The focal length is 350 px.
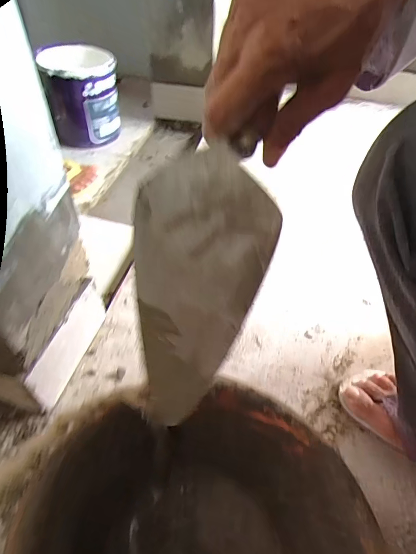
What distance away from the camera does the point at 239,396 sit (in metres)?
0.32

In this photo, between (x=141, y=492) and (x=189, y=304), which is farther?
(x=141, y=492)

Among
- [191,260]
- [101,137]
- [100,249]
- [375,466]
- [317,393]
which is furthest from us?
[101,137]

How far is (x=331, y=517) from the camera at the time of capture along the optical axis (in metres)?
0.29

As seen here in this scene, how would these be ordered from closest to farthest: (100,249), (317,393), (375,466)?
(375,466) < (317,393) < (100,249)

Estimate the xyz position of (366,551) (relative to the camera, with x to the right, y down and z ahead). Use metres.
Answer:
(0.116, 0.202, 0.256)

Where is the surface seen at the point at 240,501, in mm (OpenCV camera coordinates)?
(33, 230, 356)

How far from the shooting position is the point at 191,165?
199 millimetres

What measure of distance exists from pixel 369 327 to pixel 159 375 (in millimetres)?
490

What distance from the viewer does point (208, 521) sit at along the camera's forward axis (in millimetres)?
347

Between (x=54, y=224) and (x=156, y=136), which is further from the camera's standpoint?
(x=156, y=136)

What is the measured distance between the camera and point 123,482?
0.35m

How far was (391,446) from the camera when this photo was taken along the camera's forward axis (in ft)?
1.47

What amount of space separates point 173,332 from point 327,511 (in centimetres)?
21.4

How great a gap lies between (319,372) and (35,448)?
0.39 meters

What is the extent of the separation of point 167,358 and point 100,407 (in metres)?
0.10

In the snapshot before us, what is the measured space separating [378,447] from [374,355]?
13.9cm

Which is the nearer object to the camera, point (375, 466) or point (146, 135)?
point (375, 466)

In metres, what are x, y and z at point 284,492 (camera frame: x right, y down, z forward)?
(0.073, 0.206, 0.333)

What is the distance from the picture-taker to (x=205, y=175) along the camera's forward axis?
0.20m

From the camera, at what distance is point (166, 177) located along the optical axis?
207mm

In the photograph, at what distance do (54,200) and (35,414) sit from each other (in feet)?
0.94

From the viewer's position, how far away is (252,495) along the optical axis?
0.36m
